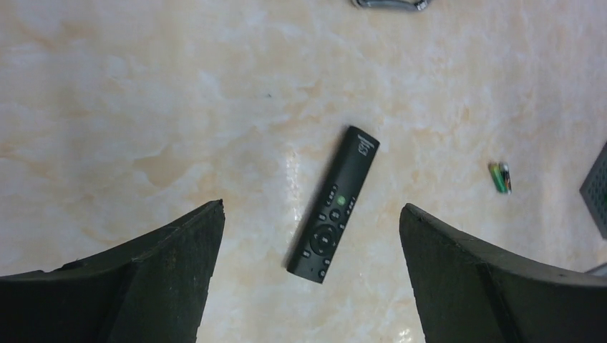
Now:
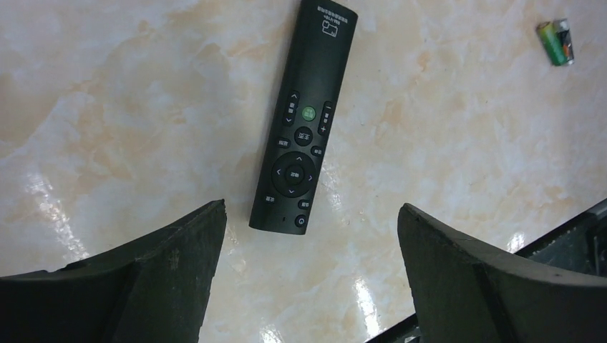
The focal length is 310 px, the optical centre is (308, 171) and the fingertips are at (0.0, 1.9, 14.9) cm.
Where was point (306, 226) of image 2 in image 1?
[323, 278]
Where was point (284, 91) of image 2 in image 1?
[328, 183]
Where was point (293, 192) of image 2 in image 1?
[322, 252]
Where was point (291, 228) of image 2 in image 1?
[315, 277]
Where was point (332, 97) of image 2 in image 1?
[356, 192]
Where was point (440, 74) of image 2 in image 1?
[424, 186]
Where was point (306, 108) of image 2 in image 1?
[340, 197]
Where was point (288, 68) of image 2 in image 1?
[333, 169]
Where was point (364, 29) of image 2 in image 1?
[381, 151]
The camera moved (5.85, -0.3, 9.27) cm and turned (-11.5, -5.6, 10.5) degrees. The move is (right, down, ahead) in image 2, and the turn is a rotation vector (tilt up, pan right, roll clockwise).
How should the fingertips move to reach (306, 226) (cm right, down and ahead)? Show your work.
Match in image 1: (323, 278)
Lens distortion: small
Without the rotation = (323, 278) rotated by (11.5, 5.6, -10.5) degrees = (365, 206)
Disparity in x = 365 - 306 = 59 px
Pixels from centre = 365 - 308 = 57 px
Depth = (focal length × move right - pixels from centre × move ahead) / disparity = (310 × 5.85 - 57 × 9.27) / 59 = (1813.5 - 528.39) / 59 = 1285.11 / 59 = 21.8 cm
Right of the camera = (x - centre x) × depth / focal length = (306 - 308) × 21.8 / 310 = -0.1 cm
Down from the camera = (y - centre y) × depth / focal length = (226 - 171) × 21.8 / 310 = 3.9 cm
Offset = (right, down, depth) - fingertips = (-0.1, 3.9, 21.8) - (0.0, 1.9, 14.9) = (-0.1, 2.0, 6.9) cm
If I closed now, would that point be between the fingertips? no
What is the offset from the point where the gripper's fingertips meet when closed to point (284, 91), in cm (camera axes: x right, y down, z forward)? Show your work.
Match in image 1: (328, 183)
Lens distortion: small
Without the rotation = (328, 183) rotated by (11.5, 5.6, -10.5) degrees = (355, 114)
Disparity in x = 355 - 284 = 71 px
Pixels from centre = 355 - 308 = 47 px
Depth = (focal length × move right - pixels from centre × move ahead) / disparity = (310 × 5.85 - 47 × 9.27) / 71 = (1813.5 - 435.69) / 71 = 1377.81 / 71 = 19.4 cm
Right of the camera = (x - centre x) × depth / focal length = (284 - 308) × 19.4 / 310 = -1.5 cm
Down from the camera = (y - centre y) × depth / focal length = (91 - 171) × 19.4 / 310 = -5.0 cm
Offset = (right, down, depth) - fingertips = (-1.5, -5.0, 19.4) - (0.0, 1.9, 14.9) = (-1.5, -6.9, 4.5) cm
If I closed now, would that point be between the fingertips? no
